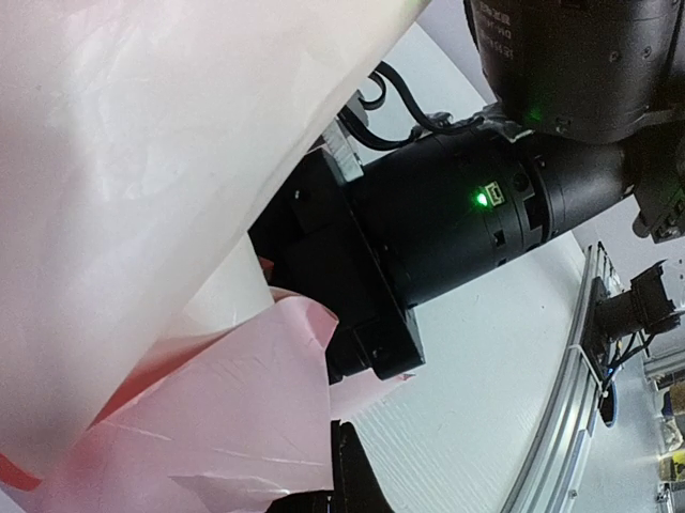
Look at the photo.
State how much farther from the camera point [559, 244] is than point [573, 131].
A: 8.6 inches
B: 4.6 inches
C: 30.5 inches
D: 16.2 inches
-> D
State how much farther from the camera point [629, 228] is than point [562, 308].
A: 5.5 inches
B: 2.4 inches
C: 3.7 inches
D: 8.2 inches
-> C
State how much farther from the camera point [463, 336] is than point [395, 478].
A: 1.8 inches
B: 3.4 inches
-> B
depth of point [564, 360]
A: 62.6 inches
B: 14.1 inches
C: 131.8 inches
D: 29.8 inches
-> B
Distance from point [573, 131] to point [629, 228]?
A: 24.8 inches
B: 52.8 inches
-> A
